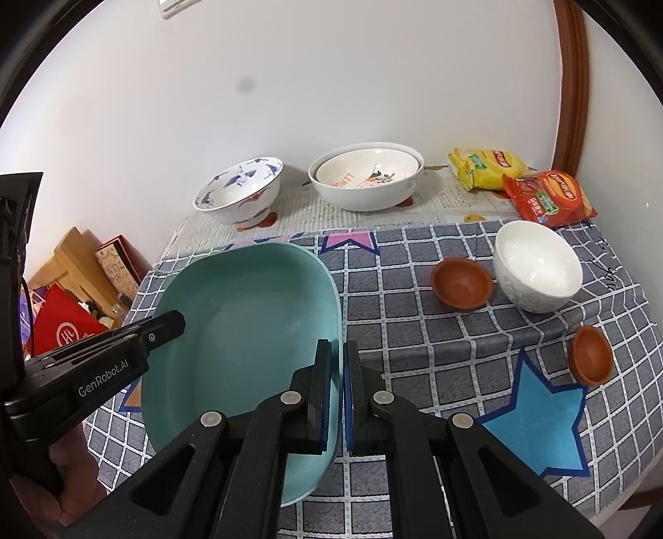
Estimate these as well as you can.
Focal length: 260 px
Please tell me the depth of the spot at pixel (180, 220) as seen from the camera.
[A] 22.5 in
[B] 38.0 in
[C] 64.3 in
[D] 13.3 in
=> A
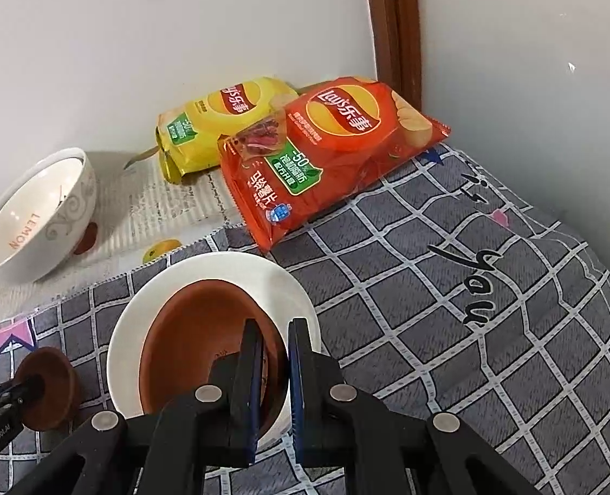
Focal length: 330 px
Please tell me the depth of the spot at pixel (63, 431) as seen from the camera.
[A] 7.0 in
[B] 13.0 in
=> A
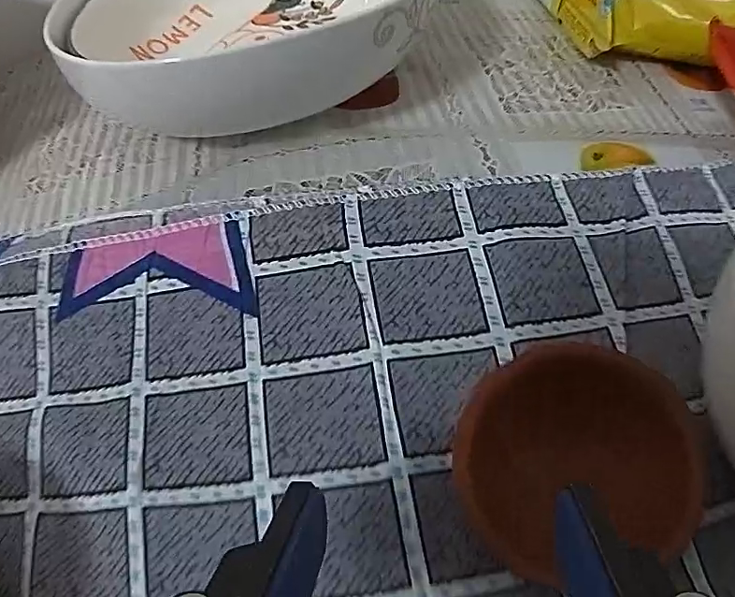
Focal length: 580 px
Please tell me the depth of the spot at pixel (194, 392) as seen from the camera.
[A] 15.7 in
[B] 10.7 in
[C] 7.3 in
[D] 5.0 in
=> C
